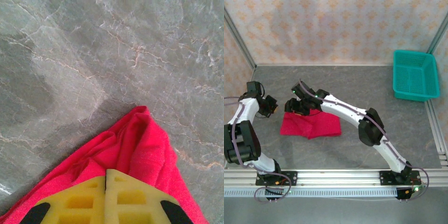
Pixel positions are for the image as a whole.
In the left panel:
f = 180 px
Question: How far does the camera sit from pixel (95, 191)? Measure in cm.
Answer: about 7.2 cm

Question: So how far is the t-shirt at (142, 145) from pixel (70, 81)? Measure in cm.
Answer: about 10.0 cm

Question: Pick the farther one: pixel (5, 43) or the t-shirt at (142, 145).
Answer: the t-shirt at (142, 145)

Question: Estimate depth: pixel (178, 165). Measure in cm.
Answer: about 25.6 cm

Question: Need depth of pixel (70, 81) from the camera. Measure in cm.
Answer: about 15.3 cm

Question: depth of pixel (209, 73)
Measure in cm.
Answer: about 23.1 cm

